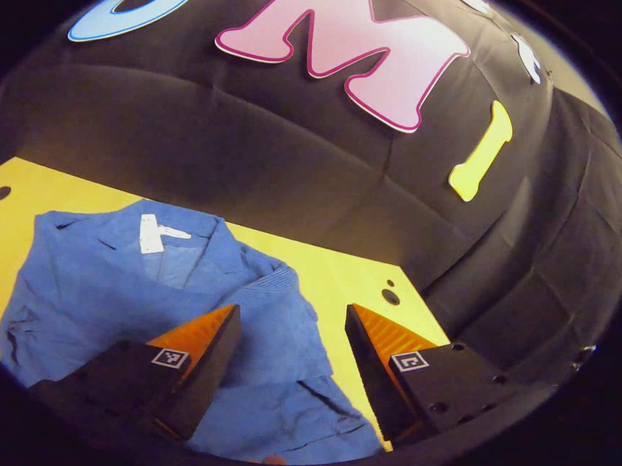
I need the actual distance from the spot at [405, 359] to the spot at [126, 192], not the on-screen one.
0.493 m
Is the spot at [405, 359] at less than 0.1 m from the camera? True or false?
True
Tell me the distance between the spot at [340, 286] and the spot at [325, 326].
0.123 m
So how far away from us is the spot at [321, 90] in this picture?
0.273 m
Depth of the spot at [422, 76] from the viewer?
0.257 m
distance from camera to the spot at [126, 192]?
0.332 m
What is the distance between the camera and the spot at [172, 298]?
0.215 m
